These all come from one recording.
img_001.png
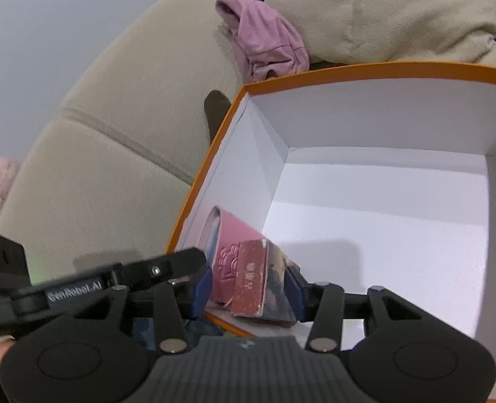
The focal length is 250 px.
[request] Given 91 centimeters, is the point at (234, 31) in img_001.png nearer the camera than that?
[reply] Yes
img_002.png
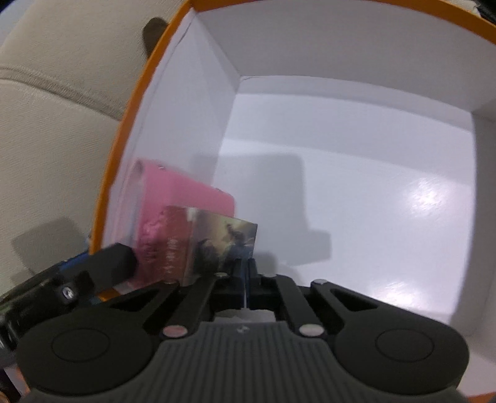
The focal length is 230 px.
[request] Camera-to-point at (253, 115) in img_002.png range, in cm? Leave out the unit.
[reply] 20.2
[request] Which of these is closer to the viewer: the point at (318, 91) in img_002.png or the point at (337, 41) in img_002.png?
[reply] point at (337, 41) in img_002.png
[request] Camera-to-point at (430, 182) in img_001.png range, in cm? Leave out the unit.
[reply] 21.0
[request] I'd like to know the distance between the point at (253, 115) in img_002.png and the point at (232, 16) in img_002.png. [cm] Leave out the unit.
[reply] 9.7
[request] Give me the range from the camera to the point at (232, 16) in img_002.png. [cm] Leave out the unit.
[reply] 11.9
